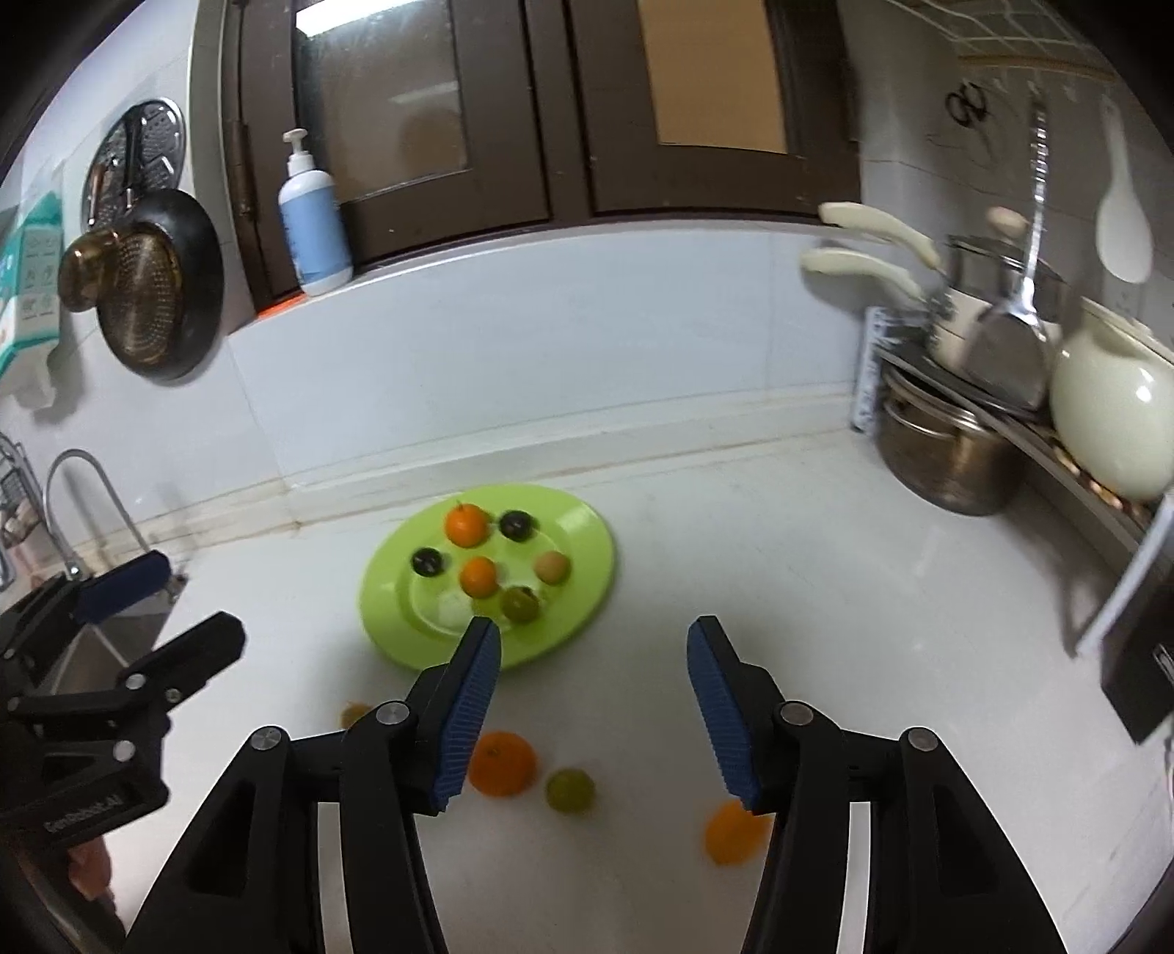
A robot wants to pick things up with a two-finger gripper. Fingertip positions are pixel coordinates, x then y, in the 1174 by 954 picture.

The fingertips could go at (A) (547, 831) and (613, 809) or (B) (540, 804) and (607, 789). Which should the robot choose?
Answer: B

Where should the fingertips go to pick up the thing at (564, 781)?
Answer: [[533, 814], [611, 777]]

